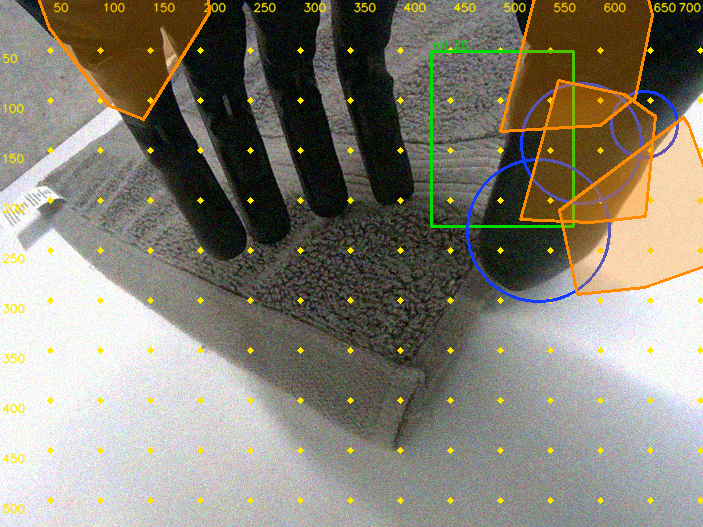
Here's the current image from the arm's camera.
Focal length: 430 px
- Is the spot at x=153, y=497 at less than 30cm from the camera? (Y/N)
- Y
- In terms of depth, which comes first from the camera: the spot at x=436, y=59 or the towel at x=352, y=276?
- the towel at x=352, y=276
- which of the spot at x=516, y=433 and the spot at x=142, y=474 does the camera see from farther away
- the spot at x=142, y=474
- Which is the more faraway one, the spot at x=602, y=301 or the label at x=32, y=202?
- the label at x=32, y=202
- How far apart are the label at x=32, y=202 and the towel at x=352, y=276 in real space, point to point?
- 27.9cm
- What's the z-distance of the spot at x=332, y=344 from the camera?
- 12.5cm
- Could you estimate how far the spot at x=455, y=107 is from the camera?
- 17.1cm
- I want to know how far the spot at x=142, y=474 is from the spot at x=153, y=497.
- 1.0cm
